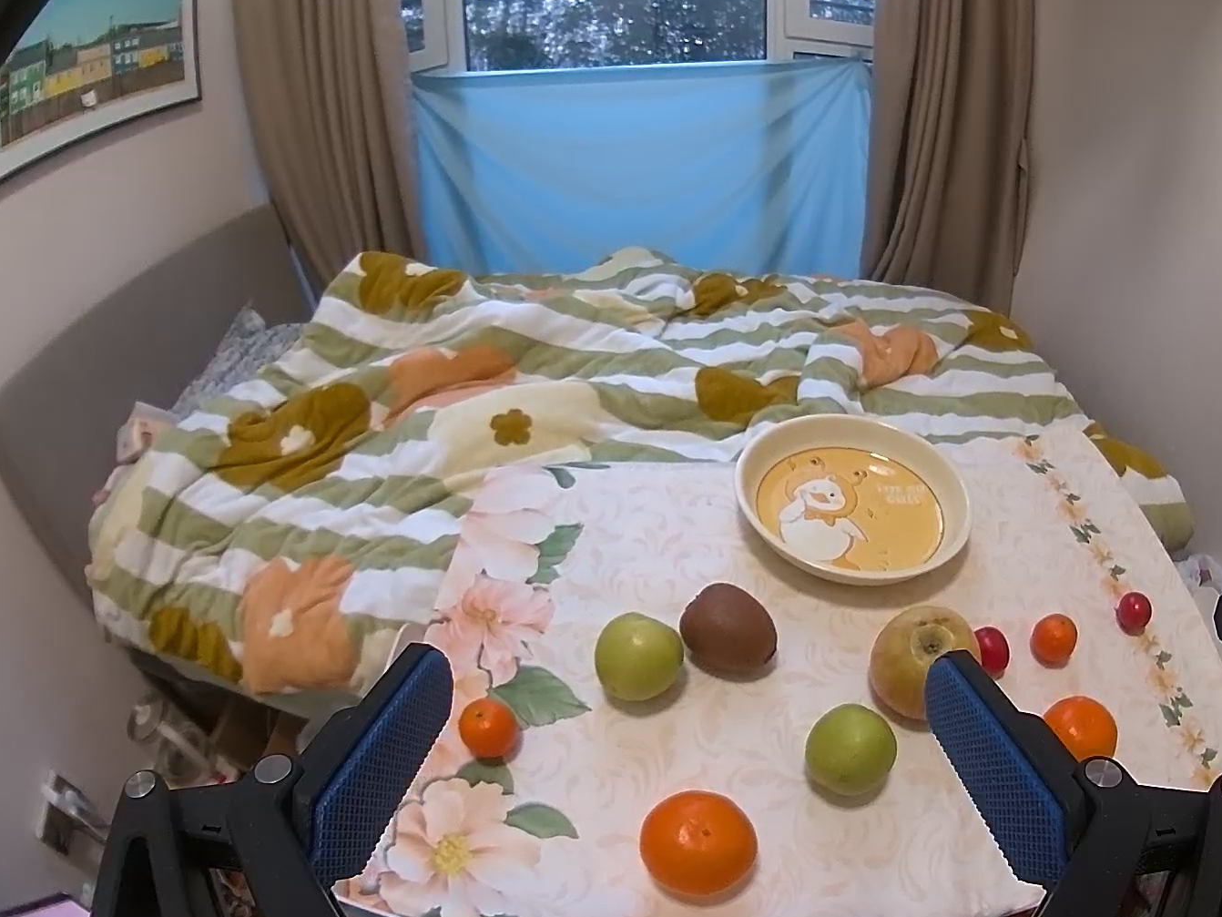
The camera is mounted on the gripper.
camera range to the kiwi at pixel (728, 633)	34.1 centimeters
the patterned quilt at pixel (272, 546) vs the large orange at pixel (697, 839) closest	the large orange
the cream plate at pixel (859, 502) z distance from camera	47.1 centimeters
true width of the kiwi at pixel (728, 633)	6.2 centimeters
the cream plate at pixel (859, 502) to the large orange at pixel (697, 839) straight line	31.9 centimeters
